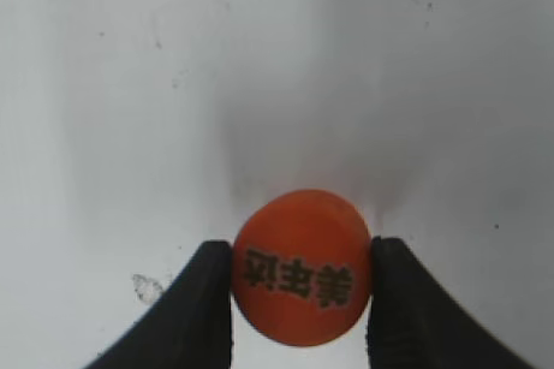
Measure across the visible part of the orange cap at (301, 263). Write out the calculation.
Real size ≈ 3.0 cm
Edges: (301, 190), (301, 346)
Size in pixels = 346 - 190 = 156 px
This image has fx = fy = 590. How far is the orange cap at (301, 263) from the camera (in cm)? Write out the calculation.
Depth = focal length * real size / size in pixels = 590 * 3.0 / 156 = 11.3 cm
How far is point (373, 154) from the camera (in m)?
0.131
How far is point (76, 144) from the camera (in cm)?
13.7
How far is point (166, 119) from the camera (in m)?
0.134
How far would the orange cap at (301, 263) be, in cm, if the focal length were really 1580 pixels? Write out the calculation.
Depth = focal length * real size / size in pixels = 1580 * 3.0 / 156 = 30.4 cm
